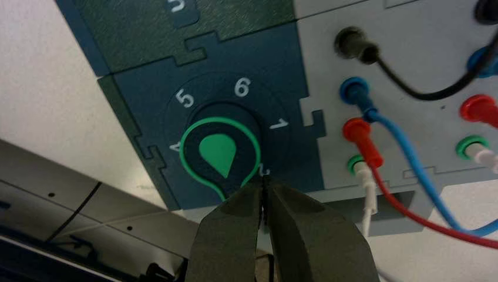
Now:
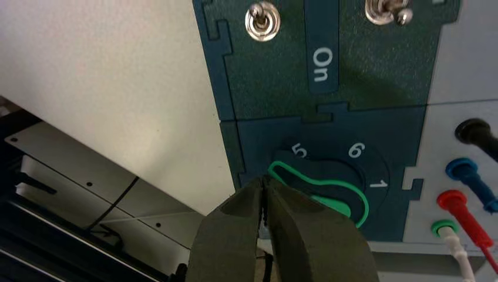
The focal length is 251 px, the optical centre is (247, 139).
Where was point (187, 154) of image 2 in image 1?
[122, 140]
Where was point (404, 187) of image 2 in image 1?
[306, 123]
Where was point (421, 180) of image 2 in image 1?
[320, 111]
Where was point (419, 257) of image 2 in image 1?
[351, 205]
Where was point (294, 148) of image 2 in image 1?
[178, 95]
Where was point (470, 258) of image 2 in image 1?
[399, 197]
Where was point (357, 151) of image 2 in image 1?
[243, 88]
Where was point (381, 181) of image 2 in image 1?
[280, 120]
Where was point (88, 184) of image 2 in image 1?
[50, 194]
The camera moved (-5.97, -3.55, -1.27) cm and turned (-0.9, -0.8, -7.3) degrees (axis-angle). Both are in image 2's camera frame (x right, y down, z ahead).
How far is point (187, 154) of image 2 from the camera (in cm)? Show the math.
In image 1: (122, 140)
Lens distortion: small
Without the rotation = (122, 140) rotated by (0.9, 0.8, 7.3) degrees = (127, 121)
Disparity in x = 127 − 187 = -60 px
Pixels from centre = 127 − 247 = -120 px
Depth = (focal length × move right − pixels from centre × move ahead) / disparity = (251 × (-5.97) − (-120) × (-1.27)) / (-60) = (-1498.47 − 152.4) / (-60) = -1650.87 / (-60) = 27.5 cm
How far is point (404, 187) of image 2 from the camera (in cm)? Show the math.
In image 1: (306, 123)
Lens distortion: small
Without the rotation = (306, 123) rotated by (0.9, 0.8, 7.3) degrees = (312, 127)
Disparity in x = 312 − 404 = -92 px
Pixels from centre = 312 − 247 = 65 px
Depth = (focal length × move right − pixels from centre × move ahead) / disparity = (251 × (-5.97) − 65 × (-1.27)) / (-92) = (-1498.47 − (-82.55)) / (-92) = -1415.92 / (-92) = 15.4 cm
